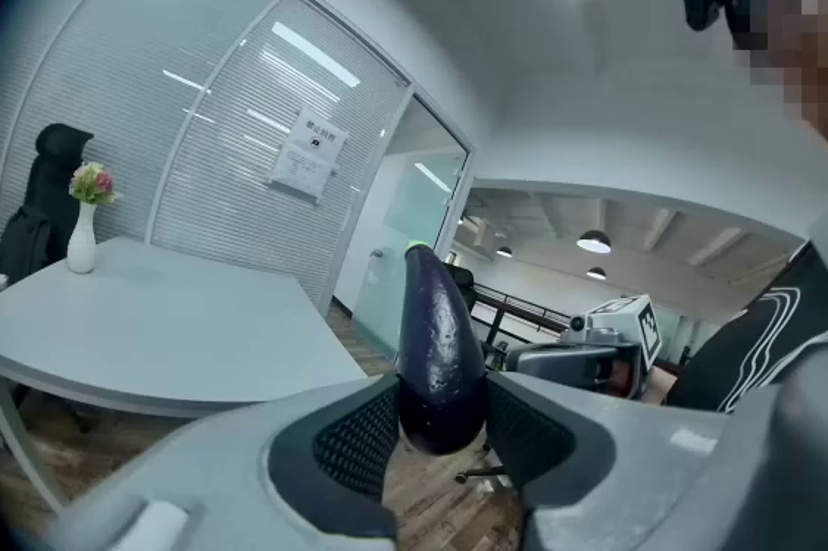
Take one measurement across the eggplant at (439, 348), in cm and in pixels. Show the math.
Physical size ≈ 3.8 cm
Opposite edges: (398, 350), (479, 347)
Size in pixels = √((479 - 398)² + (350 - 347)²) = 81 px
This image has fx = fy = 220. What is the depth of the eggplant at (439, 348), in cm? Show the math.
Distance = focal length · physical size / size in pixels = 220 · 3.8 / 81 = 10.3 cm
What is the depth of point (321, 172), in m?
1.20
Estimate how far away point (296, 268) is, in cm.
123.7
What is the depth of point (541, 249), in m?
5.70
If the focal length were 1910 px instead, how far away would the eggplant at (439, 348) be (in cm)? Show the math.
Distance = focal length · physical size / size in pixels = 1910 · 3.8 / 81 = 89.6 cm
